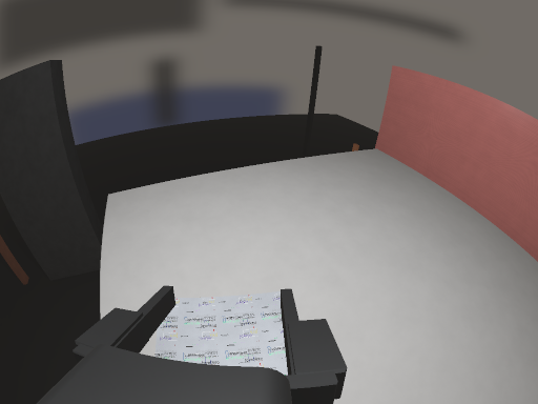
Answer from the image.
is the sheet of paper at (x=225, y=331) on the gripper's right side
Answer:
No
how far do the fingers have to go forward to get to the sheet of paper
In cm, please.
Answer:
I'd say 18.2 cm.
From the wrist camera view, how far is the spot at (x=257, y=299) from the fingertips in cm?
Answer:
Approximately 26.8 cm.
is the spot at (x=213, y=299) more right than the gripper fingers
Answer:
No
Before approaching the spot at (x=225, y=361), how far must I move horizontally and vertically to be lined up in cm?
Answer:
Shift 3.5 cm to the left and 17.6 cm down.
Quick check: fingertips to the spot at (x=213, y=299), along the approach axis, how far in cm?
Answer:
It's 23.2 cm.
